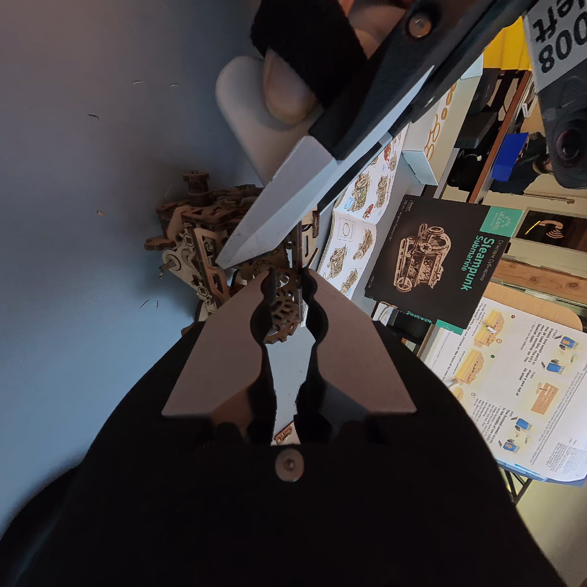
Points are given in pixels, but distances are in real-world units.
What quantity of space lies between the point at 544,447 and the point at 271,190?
0.707 meters

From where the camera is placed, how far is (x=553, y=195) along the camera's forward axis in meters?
3.514

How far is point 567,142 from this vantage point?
0.106 metres

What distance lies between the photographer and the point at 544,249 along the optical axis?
3.563 meters

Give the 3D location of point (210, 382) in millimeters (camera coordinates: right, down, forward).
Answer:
(-24, 26, 71)

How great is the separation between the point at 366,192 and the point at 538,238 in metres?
4.851

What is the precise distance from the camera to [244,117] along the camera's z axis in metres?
0.094

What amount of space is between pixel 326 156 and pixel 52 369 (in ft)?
0.555

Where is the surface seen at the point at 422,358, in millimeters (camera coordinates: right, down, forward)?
(269, 136, 513)

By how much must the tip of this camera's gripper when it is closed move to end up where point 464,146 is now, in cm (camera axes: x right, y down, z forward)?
(35.3, -28.9, 35.3)

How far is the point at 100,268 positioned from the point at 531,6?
0.228m

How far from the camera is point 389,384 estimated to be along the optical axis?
71mm

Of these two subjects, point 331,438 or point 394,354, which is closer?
point 394,354

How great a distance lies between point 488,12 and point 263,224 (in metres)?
0.093

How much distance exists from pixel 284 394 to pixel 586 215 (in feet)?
16.808

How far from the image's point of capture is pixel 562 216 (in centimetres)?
347.9

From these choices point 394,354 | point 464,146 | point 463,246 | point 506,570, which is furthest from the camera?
point 464,146

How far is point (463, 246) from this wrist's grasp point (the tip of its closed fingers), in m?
0.361

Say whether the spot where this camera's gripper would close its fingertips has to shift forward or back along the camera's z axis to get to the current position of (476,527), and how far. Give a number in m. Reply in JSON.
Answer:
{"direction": "back", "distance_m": 0.111}

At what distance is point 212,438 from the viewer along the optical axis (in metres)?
0.063

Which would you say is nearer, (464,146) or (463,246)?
(463,246)

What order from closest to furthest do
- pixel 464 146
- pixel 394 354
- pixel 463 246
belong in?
pixel 394 354
pixel 463 246
pixel 464 146

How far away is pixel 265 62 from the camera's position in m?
0.086

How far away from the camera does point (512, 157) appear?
1.554m

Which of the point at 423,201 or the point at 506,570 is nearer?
the point at 506,570

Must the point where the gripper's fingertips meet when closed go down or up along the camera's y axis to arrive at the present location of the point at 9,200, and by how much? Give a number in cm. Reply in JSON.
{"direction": "up", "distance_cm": 2.4}

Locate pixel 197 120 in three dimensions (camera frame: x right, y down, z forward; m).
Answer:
(-0.055, -0.098, 0.140)
